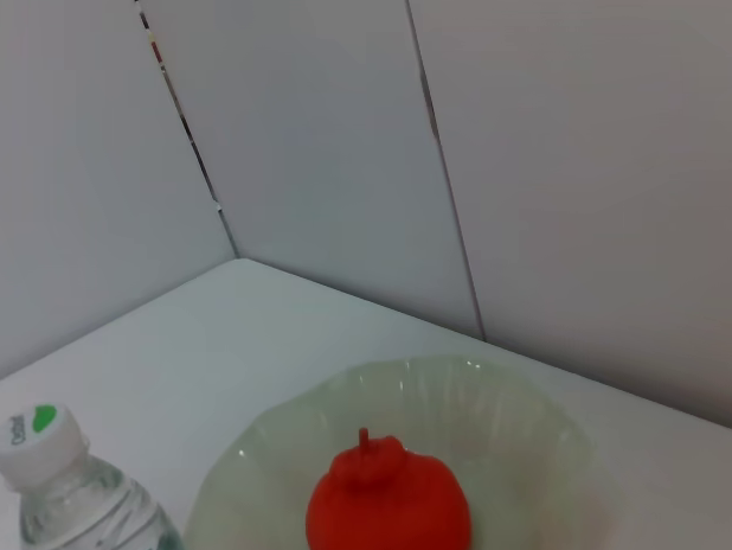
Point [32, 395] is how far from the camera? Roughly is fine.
Point [32, 395] sits about 0.70 m away.

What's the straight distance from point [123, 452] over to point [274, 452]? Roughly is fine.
roughly 0.18 m

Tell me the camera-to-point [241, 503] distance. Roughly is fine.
0.42 m from the camera.

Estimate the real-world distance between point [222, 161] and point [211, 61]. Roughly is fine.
Approximately 0.12 m.

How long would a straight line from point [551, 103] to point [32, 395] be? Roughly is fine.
It's about 0.56 m.

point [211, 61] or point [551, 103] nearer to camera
Point [551, 103] is in front.

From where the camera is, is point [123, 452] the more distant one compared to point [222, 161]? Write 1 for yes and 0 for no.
0

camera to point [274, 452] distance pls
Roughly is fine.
Its depth is about 0.45 m.

